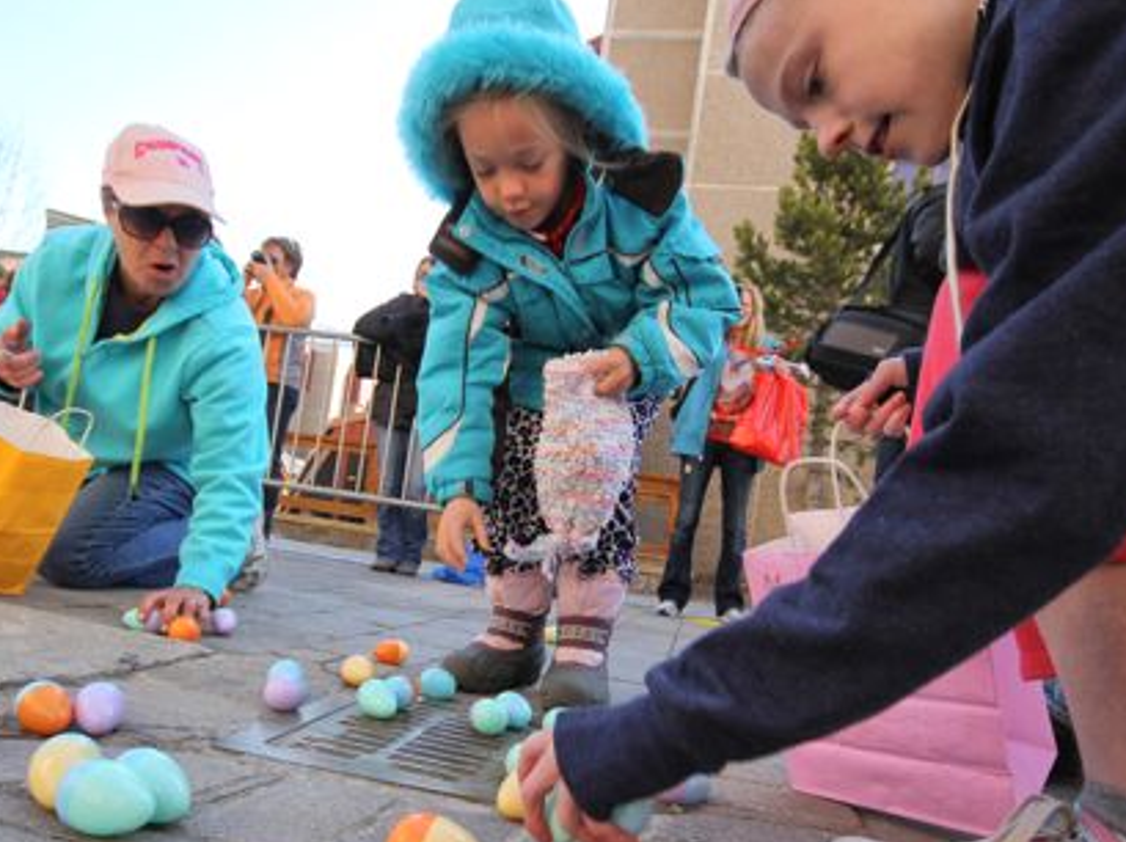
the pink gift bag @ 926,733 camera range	3.1 ft
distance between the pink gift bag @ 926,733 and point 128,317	3.8 ft
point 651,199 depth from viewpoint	4.1 ft
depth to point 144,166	4.6 ft
